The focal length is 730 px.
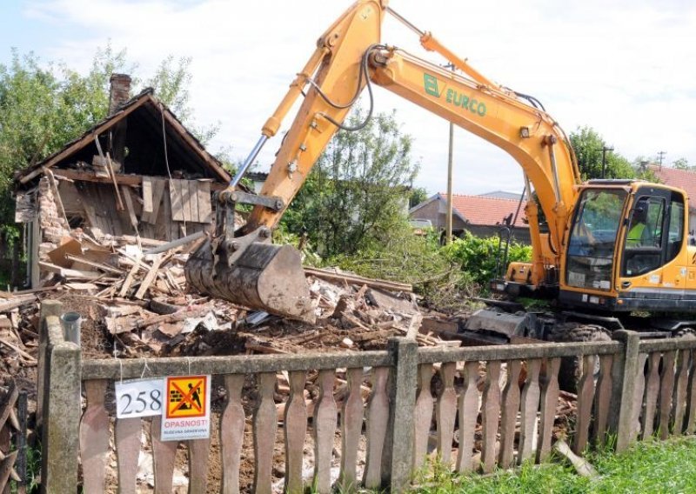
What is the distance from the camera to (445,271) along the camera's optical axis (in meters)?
19.0

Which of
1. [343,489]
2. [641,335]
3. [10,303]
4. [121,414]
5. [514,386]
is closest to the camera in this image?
[121,414]

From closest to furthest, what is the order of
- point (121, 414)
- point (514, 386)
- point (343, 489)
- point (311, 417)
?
point (121, 414) → point (343, 489) → point (514, 386) → point (311, 417)

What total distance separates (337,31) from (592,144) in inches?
1056

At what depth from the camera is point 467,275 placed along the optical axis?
19.8m

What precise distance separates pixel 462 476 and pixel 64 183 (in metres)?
13.3

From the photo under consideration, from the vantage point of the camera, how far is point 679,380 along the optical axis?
23.2 ft

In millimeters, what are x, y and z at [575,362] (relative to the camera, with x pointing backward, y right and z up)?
(-8984, 2807, -1422)

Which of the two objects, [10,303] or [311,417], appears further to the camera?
[10,303]

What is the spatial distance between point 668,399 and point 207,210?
12436 mm

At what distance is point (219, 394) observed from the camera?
8141mm

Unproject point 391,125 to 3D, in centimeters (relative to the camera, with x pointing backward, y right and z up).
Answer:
(-2417, 146, 403)

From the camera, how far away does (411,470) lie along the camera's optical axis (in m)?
5.14

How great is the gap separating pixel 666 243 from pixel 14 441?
873 centimetres

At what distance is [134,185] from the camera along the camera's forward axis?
16.9m

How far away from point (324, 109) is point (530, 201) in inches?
164

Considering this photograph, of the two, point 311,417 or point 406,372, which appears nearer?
point 406,372

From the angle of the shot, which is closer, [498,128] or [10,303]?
[498,128]

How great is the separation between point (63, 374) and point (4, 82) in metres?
35.3

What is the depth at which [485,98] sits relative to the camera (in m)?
10.2

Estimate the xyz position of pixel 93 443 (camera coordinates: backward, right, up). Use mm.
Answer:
(-3961, -1384, -1072)

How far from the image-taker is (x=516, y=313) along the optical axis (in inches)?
446

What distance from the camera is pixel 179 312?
12250mm
